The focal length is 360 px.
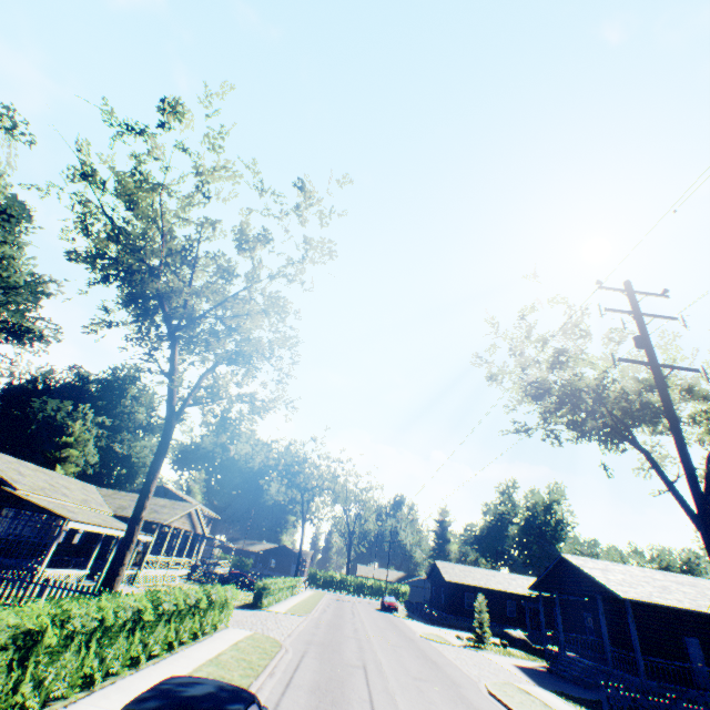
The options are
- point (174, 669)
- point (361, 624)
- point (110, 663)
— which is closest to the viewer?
point (110, 663)

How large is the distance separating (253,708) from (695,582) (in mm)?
30776

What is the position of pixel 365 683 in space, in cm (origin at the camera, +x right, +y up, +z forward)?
(38, -1200, 1295)

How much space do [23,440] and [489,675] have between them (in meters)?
64.3

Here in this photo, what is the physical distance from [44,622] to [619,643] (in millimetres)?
34844

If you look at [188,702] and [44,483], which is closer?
[188,702]

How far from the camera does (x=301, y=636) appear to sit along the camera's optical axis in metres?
19.4

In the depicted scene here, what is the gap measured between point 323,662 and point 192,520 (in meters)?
25.5

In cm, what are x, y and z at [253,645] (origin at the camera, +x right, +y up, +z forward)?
(-434, -1239, 1516)

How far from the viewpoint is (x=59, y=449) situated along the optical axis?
47.5m

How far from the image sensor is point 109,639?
902 cm

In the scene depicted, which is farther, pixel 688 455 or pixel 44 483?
pixel 44 483

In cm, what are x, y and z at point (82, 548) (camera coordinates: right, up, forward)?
(-2147, -1526, 2798)

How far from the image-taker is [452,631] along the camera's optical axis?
116 ft

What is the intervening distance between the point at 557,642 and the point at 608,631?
417 centimetres

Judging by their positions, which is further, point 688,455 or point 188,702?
point 688,455

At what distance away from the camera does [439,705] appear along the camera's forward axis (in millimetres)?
12102

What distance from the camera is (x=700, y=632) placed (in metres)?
19.9

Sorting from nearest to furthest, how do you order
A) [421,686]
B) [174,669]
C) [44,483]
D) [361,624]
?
[174,669] → [421,686] → [44,483] → [361,624]

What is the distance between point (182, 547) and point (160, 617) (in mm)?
47372

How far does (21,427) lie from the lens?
51188mm

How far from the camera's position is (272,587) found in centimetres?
2794

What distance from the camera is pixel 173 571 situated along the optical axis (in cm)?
3309
